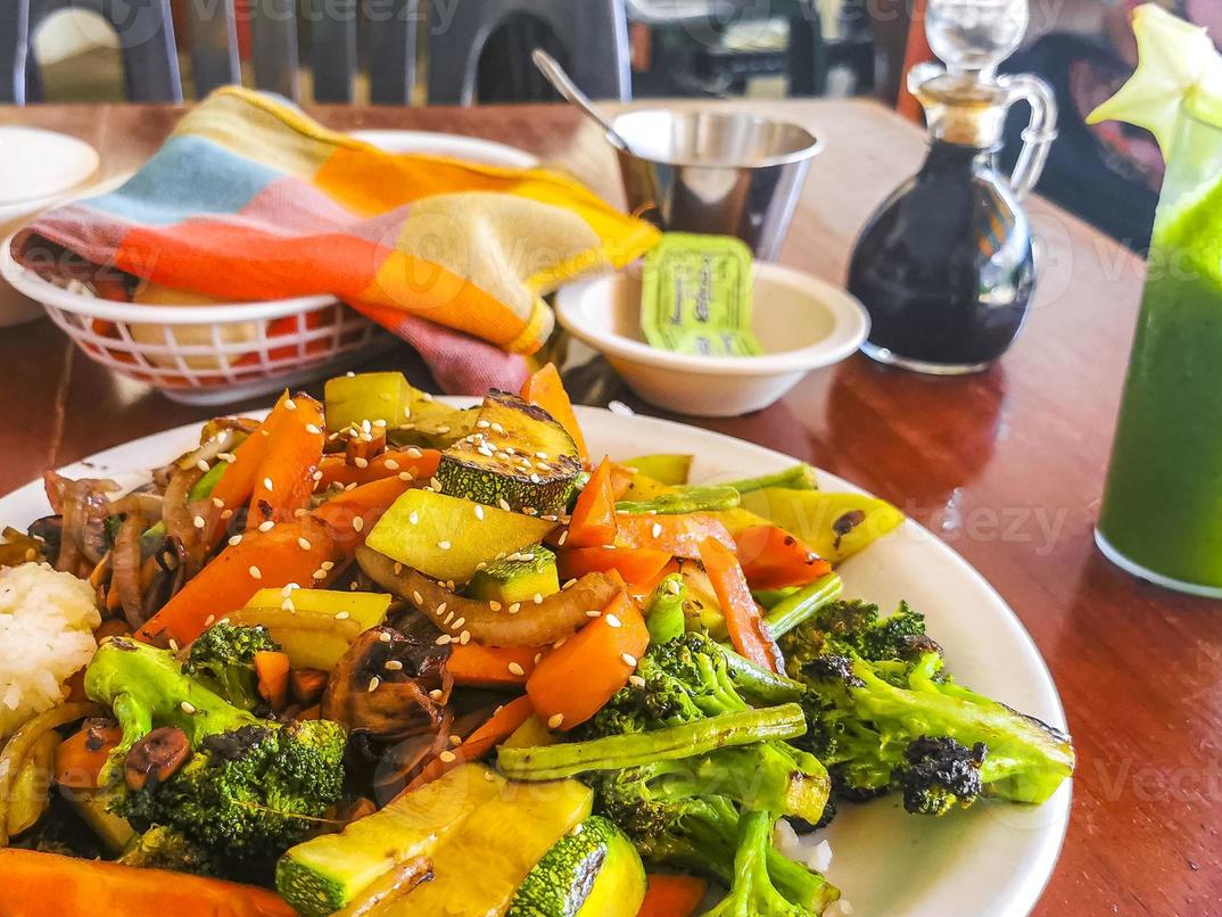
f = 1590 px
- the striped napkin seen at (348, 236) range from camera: 571 millimetres.
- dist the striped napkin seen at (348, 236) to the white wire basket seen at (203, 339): 67 millimetres.
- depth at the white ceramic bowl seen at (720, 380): 561 millimetres.
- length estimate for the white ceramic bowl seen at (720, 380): 107 millimetres.
